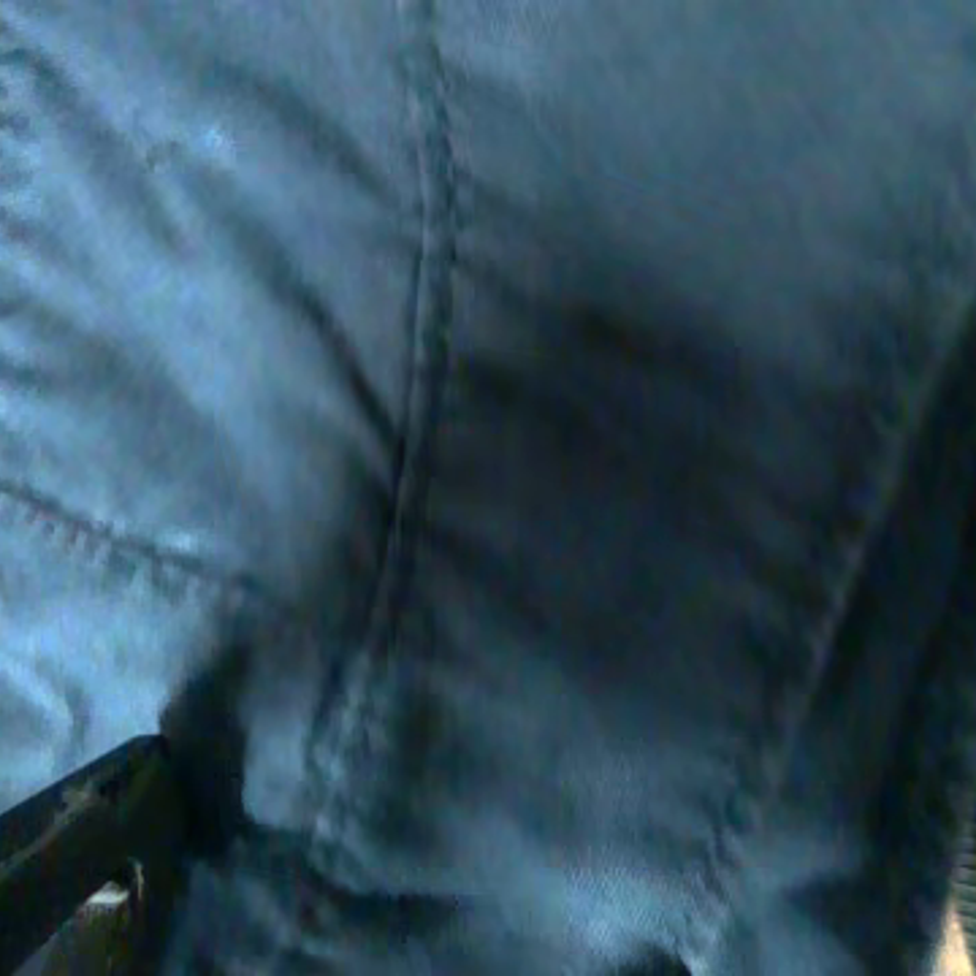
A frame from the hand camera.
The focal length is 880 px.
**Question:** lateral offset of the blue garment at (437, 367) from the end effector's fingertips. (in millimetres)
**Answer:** 11 mm to the left

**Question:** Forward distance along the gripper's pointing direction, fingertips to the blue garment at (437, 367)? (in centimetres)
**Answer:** 1 cm

